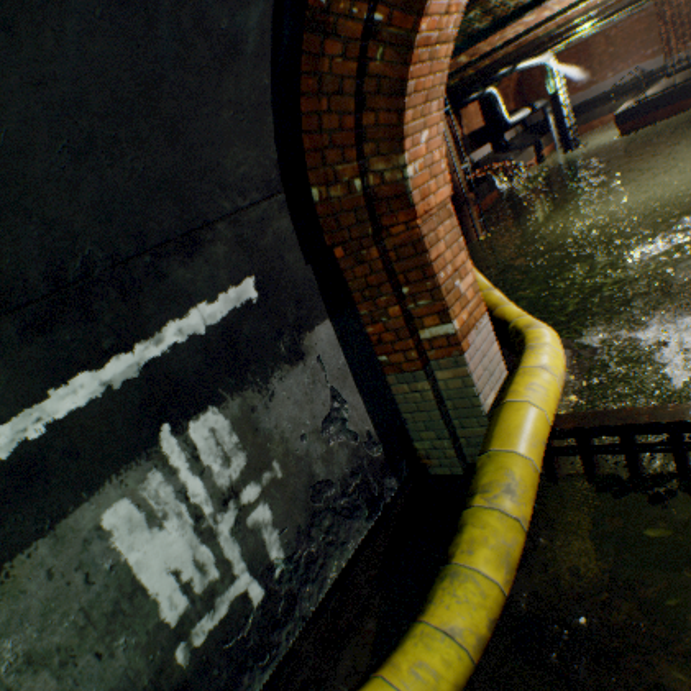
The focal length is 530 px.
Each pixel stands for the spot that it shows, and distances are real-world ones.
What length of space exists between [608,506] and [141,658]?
11.6ft

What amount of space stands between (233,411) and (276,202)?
1459mm

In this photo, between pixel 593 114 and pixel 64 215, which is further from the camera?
pixel 593 114

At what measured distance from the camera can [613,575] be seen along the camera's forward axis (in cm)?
369

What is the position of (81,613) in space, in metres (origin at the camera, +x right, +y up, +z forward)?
(-1.22, -1.24, 2.18)

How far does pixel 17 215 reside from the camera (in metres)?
2.11

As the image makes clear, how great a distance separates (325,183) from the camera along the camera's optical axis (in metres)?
3.90

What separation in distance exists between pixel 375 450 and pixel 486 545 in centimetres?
120

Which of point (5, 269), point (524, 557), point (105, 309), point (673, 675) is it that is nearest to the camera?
point (5, 269)

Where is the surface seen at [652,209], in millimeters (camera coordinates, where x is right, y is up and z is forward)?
(15891, 6867, 30826)

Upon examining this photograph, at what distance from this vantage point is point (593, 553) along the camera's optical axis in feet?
12.5

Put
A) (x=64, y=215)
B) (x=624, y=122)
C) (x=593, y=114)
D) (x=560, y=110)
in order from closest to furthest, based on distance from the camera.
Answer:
(x=64, y=215) → (x=624, y=122) → (x=560, y=110) → (x=593, y=114)

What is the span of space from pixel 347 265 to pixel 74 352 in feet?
7.50

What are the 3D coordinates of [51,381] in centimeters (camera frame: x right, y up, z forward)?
(-134, -17, 224)

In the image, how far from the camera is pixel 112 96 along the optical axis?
240 cm

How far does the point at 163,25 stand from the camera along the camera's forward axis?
2534mm

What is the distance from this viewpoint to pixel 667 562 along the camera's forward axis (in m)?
3.69

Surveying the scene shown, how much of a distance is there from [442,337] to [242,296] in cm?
167

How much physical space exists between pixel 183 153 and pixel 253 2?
0.90 m

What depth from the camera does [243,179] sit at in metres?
3.34

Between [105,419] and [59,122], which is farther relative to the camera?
[105,419]

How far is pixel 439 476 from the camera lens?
180 inches

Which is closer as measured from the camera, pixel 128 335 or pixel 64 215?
pixel 64 215
